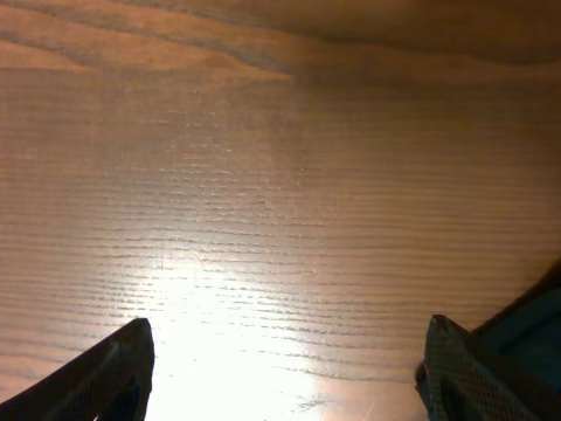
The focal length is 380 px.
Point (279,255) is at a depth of 0.209 m.
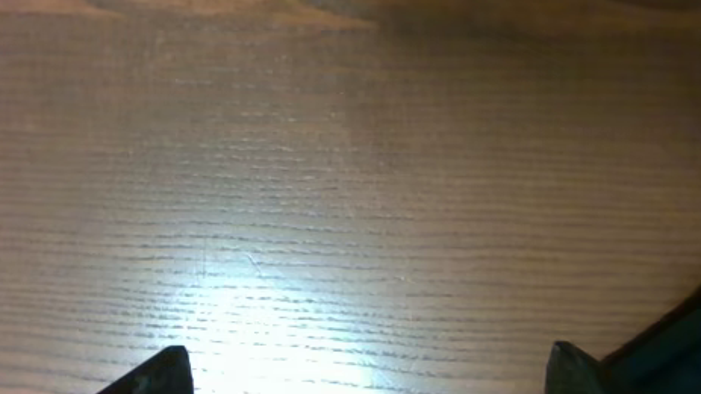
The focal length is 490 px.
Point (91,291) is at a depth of 0.212 m.
